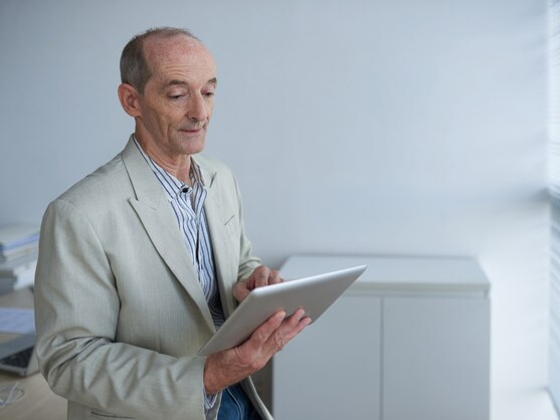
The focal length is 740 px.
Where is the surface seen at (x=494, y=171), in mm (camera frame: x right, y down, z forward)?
(948, -171, 3289)

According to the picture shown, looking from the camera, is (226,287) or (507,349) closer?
(226,287)

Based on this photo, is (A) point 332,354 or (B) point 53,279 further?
(A) point 332,354

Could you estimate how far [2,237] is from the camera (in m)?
3.43

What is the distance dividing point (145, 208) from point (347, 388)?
170cm

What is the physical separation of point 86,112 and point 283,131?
98 centimetres

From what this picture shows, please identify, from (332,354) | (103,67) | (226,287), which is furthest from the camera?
(103,67)

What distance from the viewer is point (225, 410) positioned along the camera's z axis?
178 centimetres

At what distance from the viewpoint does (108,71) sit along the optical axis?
140 inches

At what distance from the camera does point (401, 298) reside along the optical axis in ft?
9.67

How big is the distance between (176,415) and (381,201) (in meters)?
2.10

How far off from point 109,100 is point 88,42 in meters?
0.30

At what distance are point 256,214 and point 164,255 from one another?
75.9 inches

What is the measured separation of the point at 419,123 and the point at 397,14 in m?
0.49

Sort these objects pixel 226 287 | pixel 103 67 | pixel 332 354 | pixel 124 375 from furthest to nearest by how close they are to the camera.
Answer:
1. pixel 103 67
2. pixel 332 354
3. pixel 226 287
4. pixel 124 375

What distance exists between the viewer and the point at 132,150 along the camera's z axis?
167 cm

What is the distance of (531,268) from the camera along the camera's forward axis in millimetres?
3300

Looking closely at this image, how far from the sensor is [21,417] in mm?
2026

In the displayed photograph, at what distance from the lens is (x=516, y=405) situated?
339 centimetres

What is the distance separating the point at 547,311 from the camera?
330cm

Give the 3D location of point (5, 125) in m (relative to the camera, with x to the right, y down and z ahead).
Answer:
(-1.39, -0.43, 3.72)

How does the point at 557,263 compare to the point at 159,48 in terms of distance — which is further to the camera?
the point at 557,263

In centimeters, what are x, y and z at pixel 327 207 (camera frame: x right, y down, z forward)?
(22, -1, 344)
